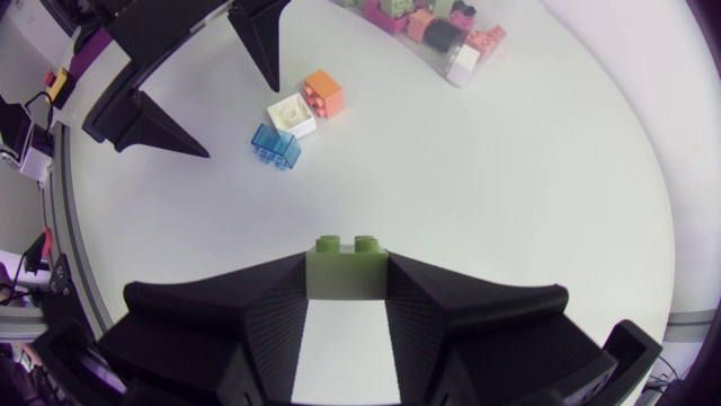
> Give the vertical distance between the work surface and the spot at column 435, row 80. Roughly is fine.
0 cm
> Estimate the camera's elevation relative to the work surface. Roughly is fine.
20 cm
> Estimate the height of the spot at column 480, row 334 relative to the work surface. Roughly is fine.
16 cm
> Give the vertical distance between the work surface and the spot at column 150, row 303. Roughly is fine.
16 cm
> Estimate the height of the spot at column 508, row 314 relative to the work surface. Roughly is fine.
16 cm
